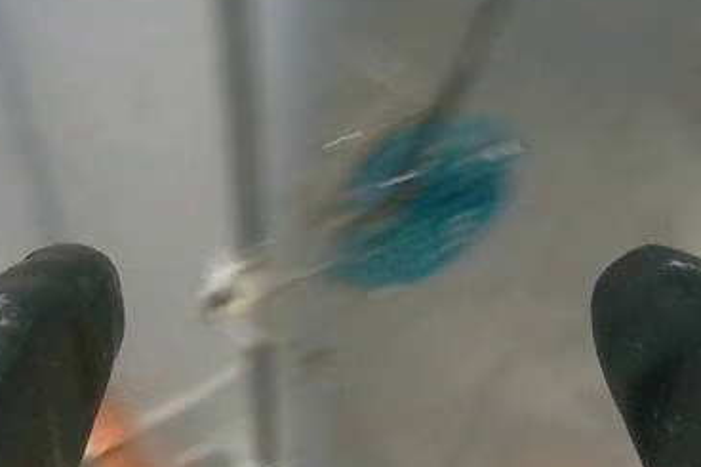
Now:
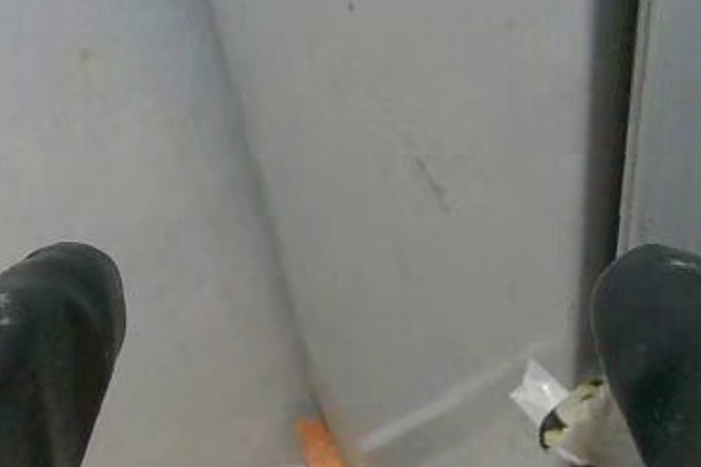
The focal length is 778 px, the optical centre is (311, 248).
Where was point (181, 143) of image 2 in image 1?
out of view
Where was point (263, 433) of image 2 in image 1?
hidden
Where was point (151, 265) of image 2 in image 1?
out of view
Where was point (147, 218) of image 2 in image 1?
out of view
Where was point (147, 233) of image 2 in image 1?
out of view
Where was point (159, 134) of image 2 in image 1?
out of view
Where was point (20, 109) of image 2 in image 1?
out of view
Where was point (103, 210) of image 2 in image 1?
out of view
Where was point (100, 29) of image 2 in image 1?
out of view
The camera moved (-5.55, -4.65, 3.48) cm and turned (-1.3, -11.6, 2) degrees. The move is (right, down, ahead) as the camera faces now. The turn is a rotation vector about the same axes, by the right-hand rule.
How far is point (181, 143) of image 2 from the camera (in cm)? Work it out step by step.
Same point in image 1: out of view, so can't triangulate
Depth by eye ≈ 60.9 cm
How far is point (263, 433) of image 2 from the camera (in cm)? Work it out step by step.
Same point in image 1: hidden, so can't triangulate
Depth by eye ≈ 83.7 cm
